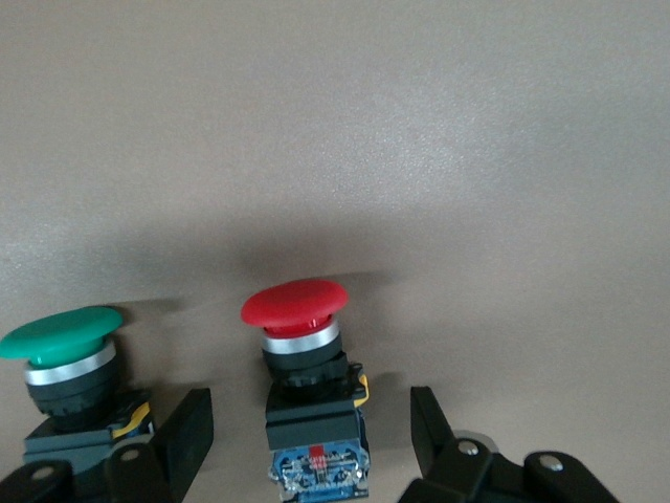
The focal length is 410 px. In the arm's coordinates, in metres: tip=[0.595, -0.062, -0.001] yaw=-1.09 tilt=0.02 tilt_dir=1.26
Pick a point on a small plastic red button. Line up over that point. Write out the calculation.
Small plastic red button: pixel (291, 309)
Spot straight below the gripper: (310, 400)
Gap right in the image: about -0.005 m
Gap up in the image: about 0.042 m
Image right, in the arm's axes = (cos(yaw), sin(yaw)) = (cos(-1.09), sin(-1.09)) = (0.462, -0.887)
Image up, in the arm's axes = (-sin(yaw), cos(yaw)) = (0.887, 0.462)
Move = gap right * image right + gap up * image up = -0.005 * (0.462, -0.887) + 0.042 * (0.887, 0.462) = (0.035, 0.024) m
Goal = tip + move = (0.595, -0.062) + (0.035, 0.024) = (0.630, -0.038) m
Distance to move = sqrt(0.035^2 + 0.024^2) = 0.042 m
Lined up to begin with (within 0.02 m)? 0.042 >= 0.02, so no
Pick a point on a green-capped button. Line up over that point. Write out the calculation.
Green-capped button: pixel (59, 340)
Spot straight below the gripper: (310, 400)
Gap right in the image: about -0.087 m
Gap up in the image: about 0.032 m
Image right, in the arm's axes = (cos(yaw), sin(yaw)) = (cos(-1.09), sin(-1.09)) = (0.462, -0.887)
Image up, in the arm's axes = (-sin(yaw), cos(yaw)) = (0.887, 0.462)
Move = gap right * image right + gap up * image up = -0.087 * (0.462, -0.887) + 0.032 * (0.887, 0.462) = (-0.012, 0.092) m
Goal = tip + move = (0.595, -0.062) + (-0.012, 0.092) = (0.583, 0.030) m
Distance to move = sqrt((-0.012)^2 + 0.092^2) = 0.093 m
Lined up to begin with (within 0.02 m)? 0.093 >= 0.02, so no
